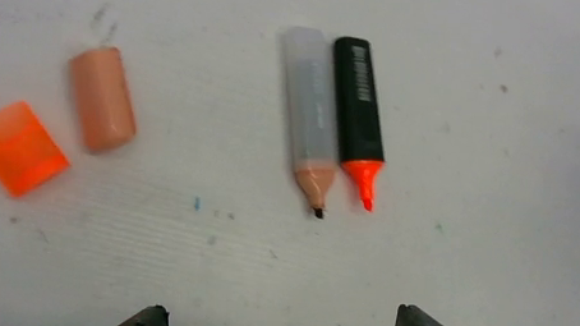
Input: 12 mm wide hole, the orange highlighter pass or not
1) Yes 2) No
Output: 2
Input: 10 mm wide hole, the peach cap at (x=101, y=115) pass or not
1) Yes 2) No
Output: 2
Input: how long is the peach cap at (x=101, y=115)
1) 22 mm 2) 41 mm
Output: 2
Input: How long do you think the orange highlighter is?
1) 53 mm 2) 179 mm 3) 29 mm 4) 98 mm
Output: 4
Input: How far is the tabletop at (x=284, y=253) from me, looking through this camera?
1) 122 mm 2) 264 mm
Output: 2
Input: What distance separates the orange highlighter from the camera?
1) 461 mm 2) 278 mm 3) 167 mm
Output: 2
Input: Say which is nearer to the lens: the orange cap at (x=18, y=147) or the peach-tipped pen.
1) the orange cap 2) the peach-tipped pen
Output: 1
